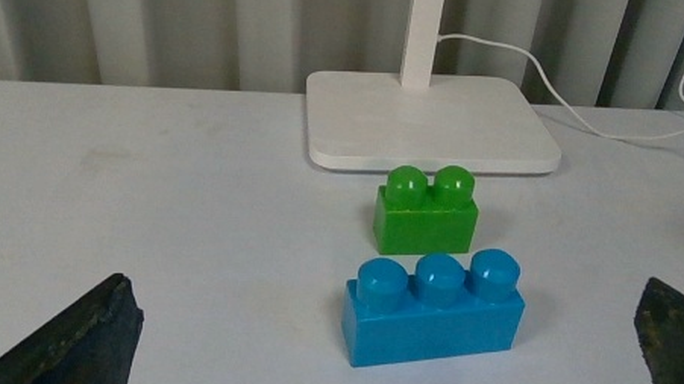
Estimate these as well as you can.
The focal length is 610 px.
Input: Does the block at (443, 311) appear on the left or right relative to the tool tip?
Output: right
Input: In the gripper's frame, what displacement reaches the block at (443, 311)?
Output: Right: 0.054 m / down: 0.153 m / forward: 0.167 m
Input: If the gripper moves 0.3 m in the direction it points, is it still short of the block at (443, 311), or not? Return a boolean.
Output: False
